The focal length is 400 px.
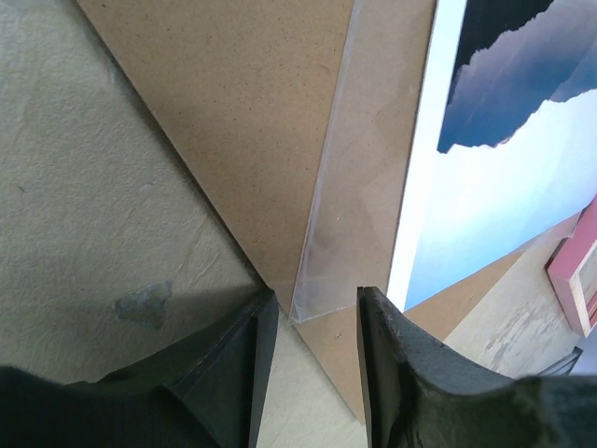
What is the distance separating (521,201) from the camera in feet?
0.785

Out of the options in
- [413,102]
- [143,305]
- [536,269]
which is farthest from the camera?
[536,269]

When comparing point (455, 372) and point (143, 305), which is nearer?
point (455, 372)

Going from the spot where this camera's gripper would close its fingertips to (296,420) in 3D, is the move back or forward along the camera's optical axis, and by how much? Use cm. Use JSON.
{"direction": "forward", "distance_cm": 5.4}

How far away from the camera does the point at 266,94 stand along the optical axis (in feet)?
0.376

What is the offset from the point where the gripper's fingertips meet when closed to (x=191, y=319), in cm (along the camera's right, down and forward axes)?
(-4.1, 0.5, -1.3)

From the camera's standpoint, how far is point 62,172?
95 mm

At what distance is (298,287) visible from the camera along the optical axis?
6.09 inches

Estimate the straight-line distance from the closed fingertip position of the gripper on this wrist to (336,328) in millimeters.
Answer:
43

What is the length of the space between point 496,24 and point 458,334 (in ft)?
0.705

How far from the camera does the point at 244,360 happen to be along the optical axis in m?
0.107

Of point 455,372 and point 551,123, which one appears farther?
point 551,123

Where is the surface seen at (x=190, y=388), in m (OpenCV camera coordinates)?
(-0.019, 0.029, 0.071)

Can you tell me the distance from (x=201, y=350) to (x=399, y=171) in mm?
106

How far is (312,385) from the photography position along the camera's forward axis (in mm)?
197

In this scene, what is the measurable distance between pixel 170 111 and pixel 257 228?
0.046 meters

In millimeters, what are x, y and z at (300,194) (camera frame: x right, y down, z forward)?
(1, -10, 137)

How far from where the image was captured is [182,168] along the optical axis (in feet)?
0.365

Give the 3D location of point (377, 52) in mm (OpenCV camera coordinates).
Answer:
(26, -56, 130)

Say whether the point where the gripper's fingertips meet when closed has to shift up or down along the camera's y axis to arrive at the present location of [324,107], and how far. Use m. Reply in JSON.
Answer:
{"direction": "up", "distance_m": 0.063}

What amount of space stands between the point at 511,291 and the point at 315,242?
246 mm

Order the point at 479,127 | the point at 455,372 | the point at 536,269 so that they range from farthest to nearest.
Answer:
1. the point at 536,269
2. the point at 479,127
3. the point at 455,372

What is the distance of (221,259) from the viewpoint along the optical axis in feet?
0.432

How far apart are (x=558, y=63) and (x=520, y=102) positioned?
0.113 feet

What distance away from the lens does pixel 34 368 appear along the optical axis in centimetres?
11.2

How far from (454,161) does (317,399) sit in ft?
0.450

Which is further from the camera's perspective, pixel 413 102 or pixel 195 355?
pixel 413 102
